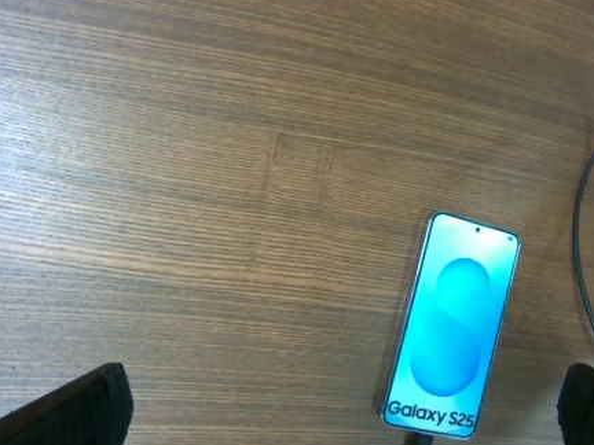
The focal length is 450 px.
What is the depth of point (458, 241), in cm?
30.2
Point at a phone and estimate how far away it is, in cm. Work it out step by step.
Location: (469, 254)
Edge pixels: (426, 433), (478, 222)
Size in the image = sqrt((478 - 426)^2 + (433 - 222)^2) = 217 px
Real size ≈ 14.6 cm
Distance from the camera = focal length * real size / size in the image = 450 * 14.6 / 217 = 30.3 cm
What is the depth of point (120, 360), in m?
0.256
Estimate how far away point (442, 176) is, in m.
0.309
